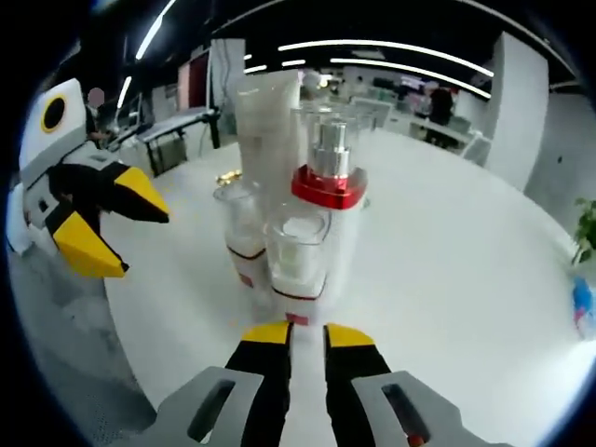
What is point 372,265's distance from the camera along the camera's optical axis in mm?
222

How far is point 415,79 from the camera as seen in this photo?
8.585 ft

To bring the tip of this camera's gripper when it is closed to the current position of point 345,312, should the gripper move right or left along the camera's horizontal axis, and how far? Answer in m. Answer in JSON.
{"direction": "right", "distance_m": 0.024}

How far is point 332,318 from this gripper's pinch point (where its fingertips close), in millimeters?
54

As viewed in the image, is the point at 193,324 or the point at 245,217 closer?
the point at 245,217

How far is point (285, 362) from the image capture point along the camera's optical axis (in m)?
0.066

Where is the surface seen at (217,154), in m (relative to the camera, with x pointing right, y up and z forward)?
(-0.286, 0.242, 0.528)

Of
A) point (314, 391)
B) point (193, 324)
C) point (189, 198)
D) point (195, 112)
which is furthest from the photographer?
point (195, 112)

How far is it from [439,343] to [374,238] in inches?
6.27

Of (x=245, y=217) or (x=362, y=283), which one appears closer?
(x=245, y=217)

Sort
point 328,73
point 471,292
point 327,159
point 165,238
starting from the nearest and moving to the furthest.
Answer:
point 327,159, point 471,292, point 165,238, point 328,73

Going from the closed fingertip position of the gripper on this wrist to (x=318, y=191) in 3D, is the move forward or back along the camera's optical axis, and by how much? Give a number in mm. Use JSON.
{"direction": "back", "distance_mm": 31}

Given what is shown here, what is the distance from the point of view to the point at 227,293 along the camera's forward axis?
18.8 centimetres

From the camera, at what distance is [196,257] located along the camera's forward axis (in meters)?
0.222

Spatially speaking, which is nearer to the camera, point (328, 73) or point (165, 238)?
point (165, 238)

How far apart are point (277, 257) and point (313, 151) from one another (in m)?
0.056

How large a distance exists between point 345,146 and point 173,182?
474mm

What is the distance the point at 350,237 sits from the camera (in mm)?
118

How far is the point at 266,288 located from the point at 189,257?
150 mm

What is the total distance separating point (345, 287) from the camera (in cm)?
20.0

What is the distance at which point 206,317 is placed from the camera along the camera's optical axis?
6.49 inches

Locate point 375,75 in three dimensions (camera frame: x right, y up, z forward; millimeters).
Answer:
(1357, 3228, 2944)

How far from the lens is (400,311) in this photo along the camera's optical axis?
0.176m

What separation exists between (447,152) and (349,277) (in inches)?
36.15

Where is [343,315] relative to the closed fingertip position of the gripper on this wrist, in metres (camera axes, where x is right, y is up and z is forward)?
(0.021, -0.024, 0.048)

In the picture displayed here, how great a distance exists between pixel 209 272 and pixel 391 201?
31.1 cm

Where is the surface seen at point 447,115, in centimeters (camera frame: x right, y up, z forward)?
(235.4, 199.6, 231.7)
